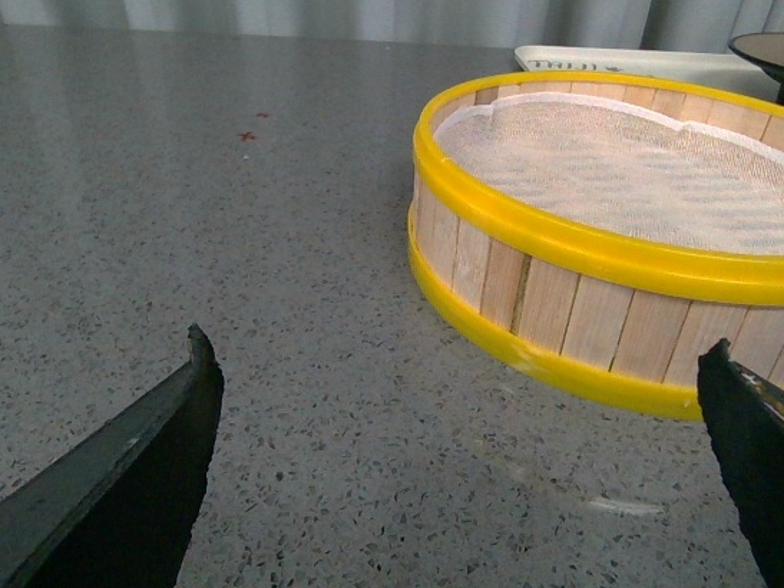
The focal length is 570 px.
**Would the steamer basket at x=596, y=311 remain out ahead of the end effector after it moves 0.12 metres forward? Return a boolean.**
False

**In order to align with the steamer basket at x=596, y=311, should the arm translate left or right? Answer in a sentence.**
Relative to the end effector, the steamer basket at x=596, y=311 falls on the right.

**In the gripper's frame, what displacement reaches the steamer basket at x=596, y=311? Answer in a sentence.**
In the end effector's own frame, reaching the steamer basket at x=596, y=311 takes a move of 0.057 metres to the right, 0.045 metres down and 0.080 metres forward.

